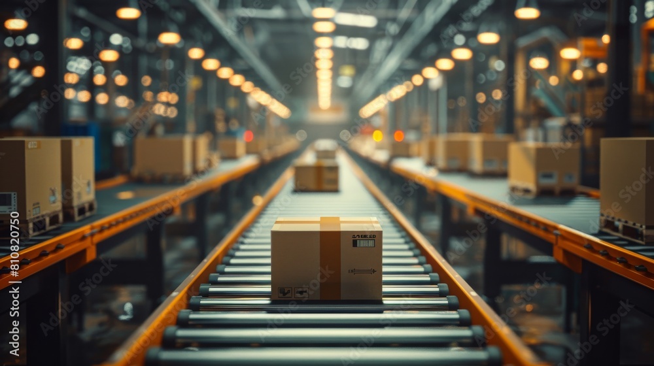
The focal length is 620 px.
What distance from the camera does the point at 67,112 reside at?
8070mm

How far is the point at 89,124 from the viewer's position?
8258 millimetres

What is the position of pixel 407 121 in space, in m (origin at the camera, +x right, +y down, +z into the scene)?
(3.75, -2.87, 28.81)

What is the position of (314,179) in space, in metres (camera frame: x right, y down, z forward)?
(-0.18, -0.05, 8.67)

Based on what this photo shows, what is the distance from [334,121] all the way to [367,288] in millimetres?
51648

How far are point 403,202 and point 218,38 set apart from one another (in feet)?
21.9

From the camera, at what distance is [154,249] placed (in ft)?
22.6

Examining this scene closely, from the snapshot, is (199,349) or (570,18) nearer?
(199,349)

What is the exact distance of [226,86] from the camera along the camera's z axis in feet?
88.0

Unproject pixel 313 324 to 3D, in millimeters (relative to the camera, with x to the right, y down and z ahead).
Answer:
(-62, 655, 2869)

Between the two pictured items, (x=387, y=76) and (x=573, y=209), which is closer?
(x=573, y=209)

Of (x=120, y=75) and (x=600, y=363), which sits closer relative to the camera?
(x=600, y=363)

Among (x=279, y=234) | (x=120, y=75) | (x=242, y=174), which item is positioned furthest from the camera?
(x=120, y=75)

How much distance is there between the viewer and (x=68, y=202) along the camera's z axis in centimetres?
524

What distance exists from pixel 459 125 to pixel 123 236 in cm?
2262

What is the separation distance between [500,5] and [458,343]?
348 inches

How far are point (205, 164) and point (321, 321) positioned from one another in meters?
8.67

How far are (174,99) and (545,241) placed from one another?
2478 cm

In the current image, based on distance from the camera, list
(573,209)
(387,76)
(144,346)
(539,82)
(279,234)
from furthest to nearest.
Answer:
(387,76) → (539,82) → (573,209) → (279,234) → (144,346)

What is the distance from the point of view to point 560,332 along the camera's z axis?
6.17 metres

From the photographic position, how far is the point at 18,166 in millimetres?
4316

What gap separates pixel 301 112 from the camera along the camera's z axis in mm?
52531

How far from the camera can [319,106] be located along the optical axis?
51219mm
